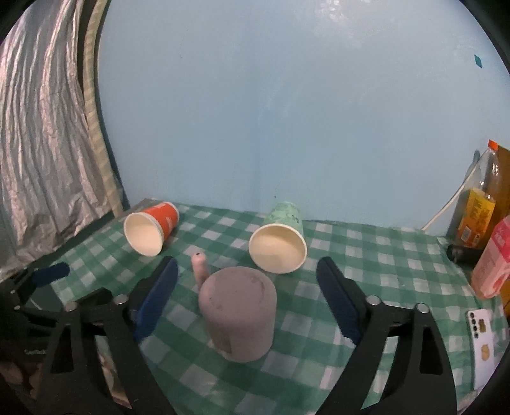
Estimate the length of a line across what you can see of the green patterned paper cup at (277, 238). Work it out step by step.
Actual span ~ 8.2 cm
Endpoints: (248, 244), (303, 234)
Span in pixels = sqrt((303 - 248)**2 + (244 - 234)**2) = 56 px
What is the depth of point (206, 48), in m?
0.32
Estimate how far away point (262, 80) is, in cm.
32.8
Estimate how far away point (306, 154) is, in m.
0.37
